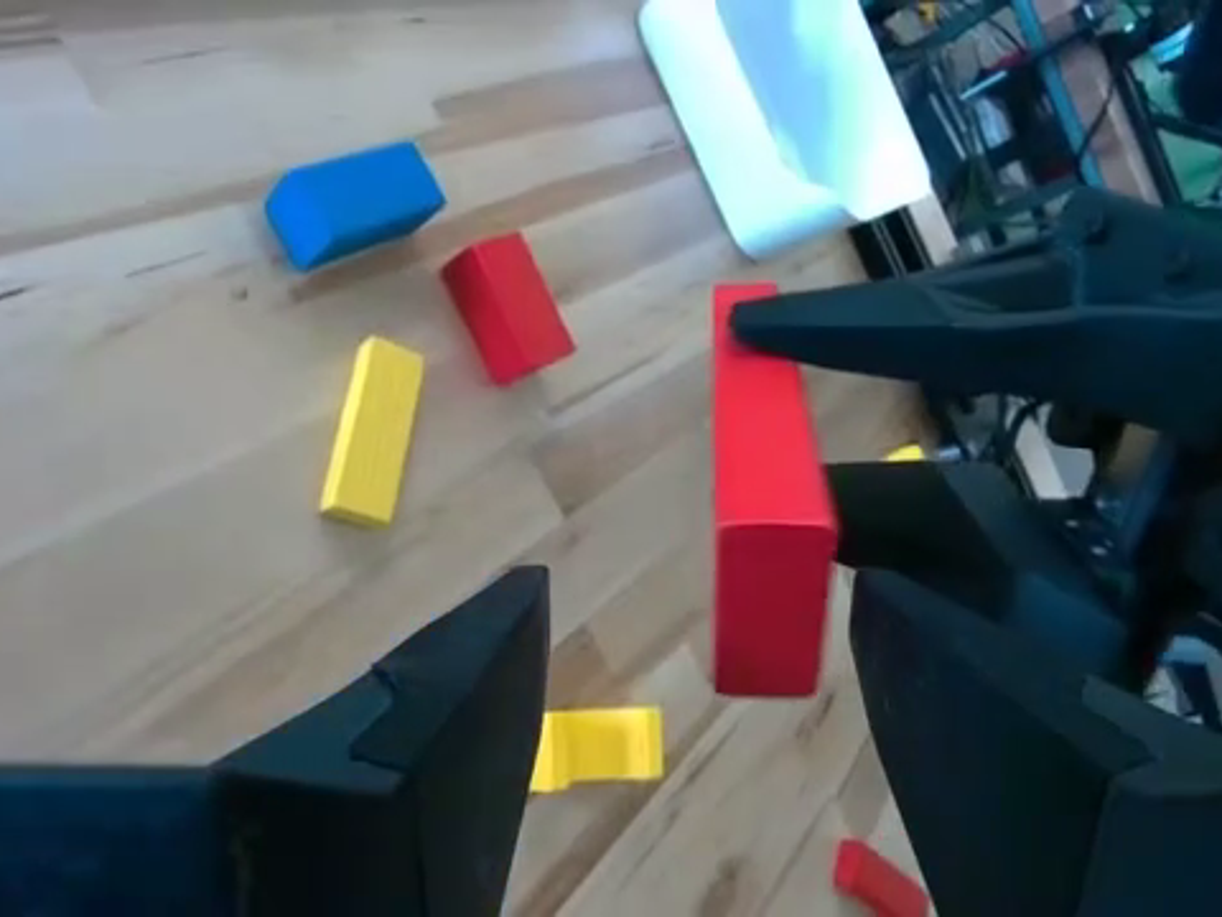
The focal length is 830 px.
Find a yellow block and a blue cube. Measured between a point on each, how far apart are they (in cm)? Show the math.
Yellow block: pixel (383, 396), depth ≈ 32.8 cm
Blue cube: pixel (360, 199), depth ≈ 32.4 cm
Offset across the image ≈ 7.7 cm
Depth offset = 32.8 - 32.4 = 0.4 cm
Distance = √(offset across the image² + depth offset²) = √(7.7² + 0.4²) = 7.7 cm
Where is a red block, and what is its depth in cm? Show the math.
Location: (495, 278)
Opposite edges: (476, 244), (536, 368)
Size in pixels = √((536 - 476)² + (368 - 244)²) = 138 px
Real size ≈ 5.9 cm
Depth = focal length × real size / size in pixels = 830 × 5.9 / 138 = 35.5 cm
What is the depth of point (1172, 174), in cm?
145.4
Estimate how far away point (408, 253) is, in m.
0.37
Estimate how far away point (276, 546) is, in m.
0.30
